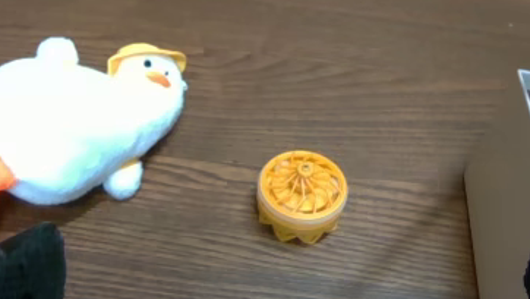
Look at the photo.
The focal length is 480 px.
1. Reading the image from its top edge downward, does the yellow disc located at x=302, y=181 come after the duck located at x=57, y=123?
yes
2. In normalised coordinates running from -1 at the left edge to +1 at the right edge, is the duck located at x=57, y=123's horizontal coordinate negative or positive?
negative
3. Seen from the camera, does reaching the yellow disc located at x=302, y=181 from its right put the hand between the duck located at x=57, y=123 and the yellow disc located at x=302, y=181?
no
